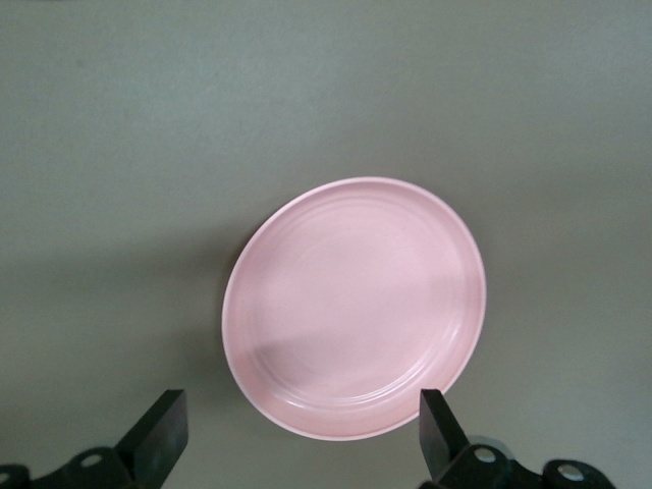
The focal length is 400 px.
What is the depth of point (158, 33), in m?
0.233
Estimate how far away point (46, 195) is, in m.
0.234
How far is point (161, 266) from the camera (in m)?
0.259
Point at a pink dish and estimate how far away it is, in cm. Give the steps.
Pixel: (354, 310)
Opposite edges: (249, 398), (458, 216)
Apparent size = sqrt((458 - 249)**2 + (398 - 216)**2) = 277 px
True size ~ 19.6 cm
Depth = focal length * true size / apparent size = 400 * 19.6 / 277 = 28.3 cm
